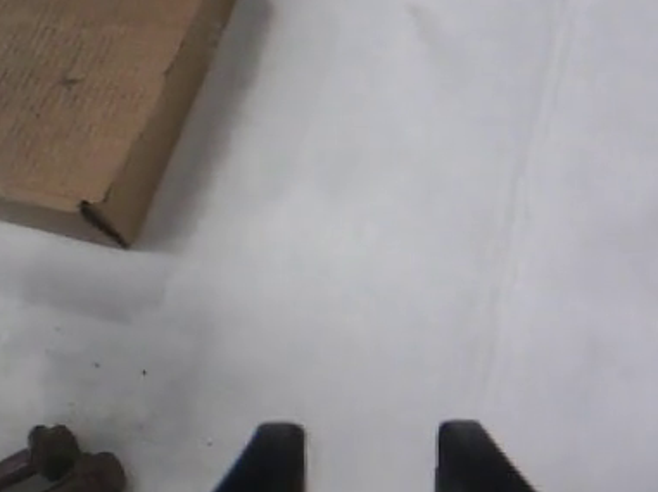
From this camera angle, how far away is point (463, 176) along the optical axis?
1.076ft

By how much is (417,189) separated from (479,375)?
0.08 metres

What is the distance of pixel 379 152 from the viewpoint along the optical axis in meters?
0.34

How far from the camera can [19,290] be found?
1.120ft

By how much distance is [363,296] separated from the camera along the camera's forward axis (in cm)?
31.6

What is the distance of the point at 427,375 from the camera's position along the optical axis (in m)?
0.30

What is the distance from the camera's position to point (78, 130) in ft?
1.20

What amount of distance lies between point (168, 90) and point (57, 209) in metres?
0.06

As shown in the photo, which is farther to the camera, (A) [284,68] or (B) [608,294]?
(A) [284,68]

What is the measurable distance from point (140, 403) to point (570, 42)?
0.724 feet

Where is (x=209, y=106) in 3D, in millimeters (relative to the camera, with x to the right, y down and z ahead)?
(-50, -59, 361)

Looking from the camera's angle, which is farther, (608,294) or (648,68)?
(648,68)

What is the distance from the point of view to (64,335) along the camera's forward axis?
1.084 feet

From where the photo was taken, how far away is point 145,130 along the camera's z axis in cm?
32.4

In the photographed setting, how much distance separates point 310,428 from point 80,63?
194 mm

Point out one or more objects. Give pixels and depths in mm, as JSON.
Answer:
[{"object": "cardboard box", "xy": [171, 99], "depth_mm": 340}, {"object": "bolts", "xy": [9, 480], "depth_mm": 301}]

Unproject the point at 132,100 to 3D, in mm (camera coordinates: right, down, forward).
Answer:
(-84, -62, 366)
